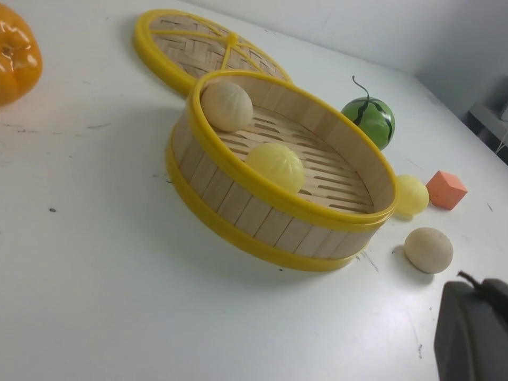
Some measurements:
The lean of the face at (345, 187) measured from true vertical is 85 degrees.
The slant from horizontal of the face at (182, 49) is 17 degrees.
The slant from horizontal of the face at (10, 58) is 48 degrees.
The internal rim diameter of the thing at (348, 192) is 20.3 cm.
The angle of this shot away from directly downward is 57 degrees.
